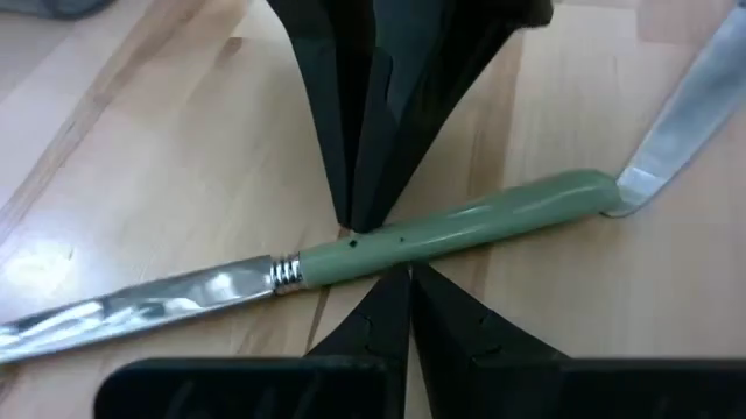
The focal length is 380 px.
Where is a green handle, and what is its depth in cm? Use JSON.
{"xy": [571, 196], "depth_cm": 10.1}
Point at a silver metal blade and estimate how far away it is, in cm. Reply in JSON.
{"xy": [708, 98], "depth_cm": 12.0}
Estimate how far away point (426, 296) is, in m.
0.084
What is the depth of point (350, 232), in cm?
11.1
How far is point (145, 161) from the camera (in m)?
0.133
